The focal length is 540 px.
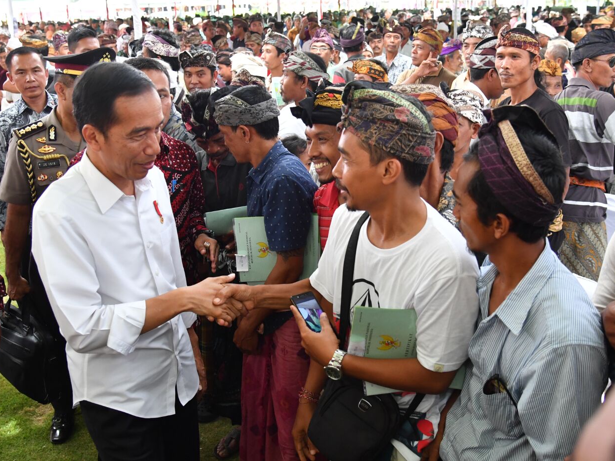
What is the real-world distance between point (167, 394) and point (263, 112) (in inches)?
54.0

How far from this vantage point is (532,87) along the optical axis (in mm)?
4004

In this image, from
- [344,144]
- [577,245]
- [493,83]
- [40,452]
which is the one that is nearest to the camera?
[344,144]

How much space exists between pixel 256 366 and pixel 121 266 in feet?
3.46

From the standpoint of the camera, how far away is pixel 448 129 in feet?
7.71

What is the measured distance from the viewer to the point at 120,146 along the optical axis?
1897 millimetres

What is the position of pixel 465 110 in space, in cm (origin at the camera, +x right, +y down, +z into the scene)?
(90, -68, 308)

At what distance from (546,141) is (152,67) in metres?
2.64

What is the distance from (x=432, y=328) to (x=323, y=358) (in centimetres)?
42

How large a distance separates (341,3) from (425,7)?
6.68m

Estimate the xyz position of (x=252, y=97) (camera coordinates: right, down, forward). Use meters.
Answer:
(-0.27, -0.66, 2.66)

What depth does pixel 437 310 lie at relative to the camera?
5.36 feet

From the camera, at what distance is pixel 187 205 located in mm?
3039

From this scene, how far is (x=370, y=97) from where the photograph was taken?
5.58 ft

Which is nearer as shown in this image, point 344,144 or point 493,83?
point 344,144

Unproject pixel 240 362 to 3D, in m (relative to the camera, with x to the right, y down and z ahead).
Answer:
(-0.41, 0.82, 3.35)

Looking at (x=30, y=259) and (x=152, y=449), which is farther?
(x=30, y=259)

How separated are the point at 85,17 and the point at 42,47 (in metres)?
31.5

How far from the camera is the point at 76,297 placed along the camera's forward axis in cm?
179

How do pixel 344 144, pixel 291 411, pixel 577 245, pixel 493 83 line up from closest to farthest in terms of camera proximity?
1. pixel 344 144
2. pixel 291 411
3. pixel 577 245
4. pixel 493 83

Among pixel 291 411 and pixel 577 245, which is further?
pixel 577 245

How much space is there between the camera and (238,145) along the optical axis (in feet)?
8.87

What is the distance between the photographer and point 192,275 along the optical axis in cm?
320
